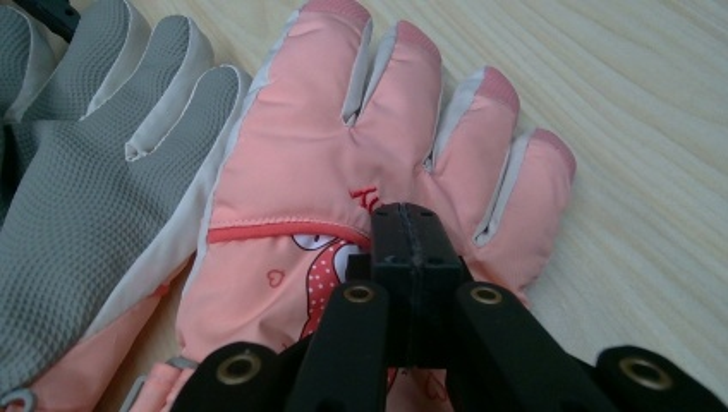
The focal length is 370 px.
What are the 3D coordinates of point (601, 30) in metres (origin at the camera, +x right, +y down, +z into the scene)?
(0.110, -0.081, 0.170)

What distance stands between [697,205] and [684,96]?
0.05 meters

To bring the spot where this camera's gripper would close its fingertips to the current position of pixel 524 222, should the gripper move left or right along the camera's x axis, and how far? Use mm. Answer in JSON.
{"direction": "right", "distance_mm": 38}

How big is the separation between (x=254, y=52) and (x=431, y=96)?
0.309ft

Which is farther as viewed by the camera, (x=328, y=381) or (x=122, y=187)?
(x=122, y=187)

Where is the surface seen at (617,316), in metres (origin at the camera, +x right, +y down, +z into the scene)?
(0.083, 0.037, 0.122)

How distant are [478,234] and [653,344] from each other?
69 millimetres

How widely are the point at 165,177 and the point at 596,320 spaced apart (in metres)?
0.15

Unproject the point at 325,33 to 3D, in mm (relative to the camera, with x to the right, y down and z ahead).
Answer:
(-13, -61, 131)

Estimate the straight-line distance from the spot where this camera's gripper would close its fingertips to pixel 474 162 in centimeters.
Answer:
3.4

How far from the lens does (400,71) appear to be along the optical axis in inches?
5.19

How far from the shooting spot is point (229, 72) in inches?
5.56

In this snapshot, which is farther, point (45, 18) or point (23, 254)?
point (45, 18)

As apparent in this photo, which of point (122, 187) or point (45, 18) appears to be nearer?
point (122, 187)

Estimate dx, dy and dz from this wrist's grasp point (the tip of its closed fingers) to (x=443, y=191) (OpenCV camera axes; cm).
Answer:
(1.6, -1.1, 0.4)

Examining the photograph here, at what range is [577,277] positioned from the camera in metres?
0.13

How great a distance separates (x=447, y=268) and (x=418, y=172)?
5.1 cm

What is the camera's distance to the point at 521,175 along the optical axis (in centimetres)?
11.5

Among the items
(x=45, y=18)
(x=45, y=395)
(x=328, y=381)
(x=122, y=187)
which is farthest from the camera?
(x=45, y=18)

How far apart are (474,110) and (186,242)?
0.348 ft

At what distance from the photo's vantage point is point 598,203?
13.7cm

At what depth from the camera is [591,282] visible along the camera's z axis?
126 mm

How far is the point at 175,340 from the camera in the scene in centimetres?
12.6

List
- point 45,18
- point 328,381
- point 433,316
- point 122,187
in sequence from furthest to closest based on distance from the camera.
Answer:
1. point 45,18
2. point 122,187
3. point 433,316
4. point 328,381

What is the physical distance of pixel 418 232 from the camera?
88 millimetres

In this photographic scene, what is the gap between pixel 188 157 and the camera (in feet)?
0.42

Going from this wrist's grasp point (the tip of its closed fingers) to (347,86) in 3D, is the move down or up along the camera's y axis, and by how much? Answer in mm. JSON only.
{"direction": "up", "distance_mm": 46}
